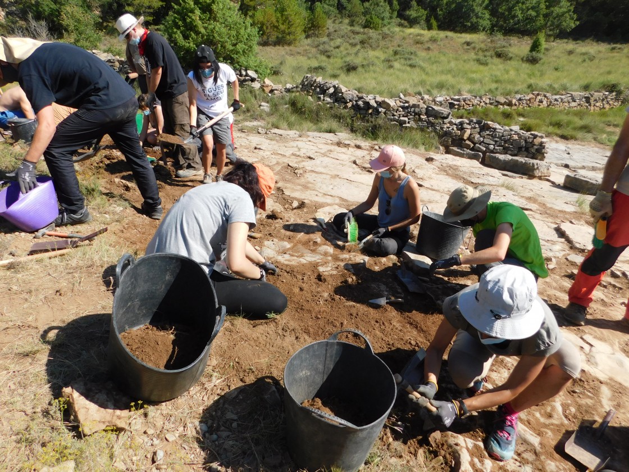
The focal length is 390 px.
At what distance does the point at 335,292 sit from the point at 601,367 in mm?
1956

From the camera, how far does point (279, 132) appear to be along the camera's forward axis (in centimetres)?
827

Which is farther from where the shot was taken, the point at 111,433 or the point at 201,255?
the point at 201,255

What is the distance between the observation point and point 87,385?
2.03 metres

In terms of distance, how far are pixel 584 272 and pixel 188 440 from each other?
312 centimetres

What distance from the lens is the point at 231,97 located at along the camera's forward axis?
32.8ft

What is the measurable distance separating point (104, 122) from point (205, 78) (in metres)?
1.61

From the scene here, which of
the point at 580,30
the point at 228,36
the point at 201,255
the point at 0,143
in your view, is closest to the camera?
the point at 201,255

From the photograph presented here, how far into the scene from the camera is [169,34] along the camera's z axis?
12.2 m

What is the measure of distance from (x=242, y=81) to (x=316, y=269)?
9.62 meters

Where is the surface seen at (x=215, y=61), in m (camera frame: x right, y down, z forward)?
(-1.16, -2.04, 4.56)

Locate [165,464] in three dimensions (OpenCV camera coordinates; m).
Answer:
(-0.69, 1.07, 1.82)

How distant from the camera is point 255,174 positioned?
8.38ft

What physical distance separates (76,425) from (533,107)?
1651 cm

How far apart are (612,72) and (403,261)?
23482mm

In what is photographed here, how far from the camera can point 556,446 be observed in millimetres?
2146

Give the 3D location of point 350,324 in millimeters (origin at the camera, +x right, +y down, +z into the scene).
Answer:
(266, 648, 2863)

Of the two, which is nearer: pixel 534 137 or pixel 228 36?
pixel 534 137

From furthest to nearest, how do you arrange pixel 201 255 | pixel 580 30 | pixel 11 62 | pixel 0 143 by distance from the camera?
1. pixel 580 30
2. pixel 0 143
3. pixel 11 62
4. pixel 201 255

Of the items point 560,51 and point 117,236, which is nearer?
point 117,236

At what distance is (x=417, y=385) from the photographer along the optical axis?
211 centimetres

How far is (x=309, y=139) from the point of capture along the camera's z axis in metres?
8.02

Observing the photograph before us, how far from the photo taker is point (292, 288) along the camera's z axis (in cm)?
318
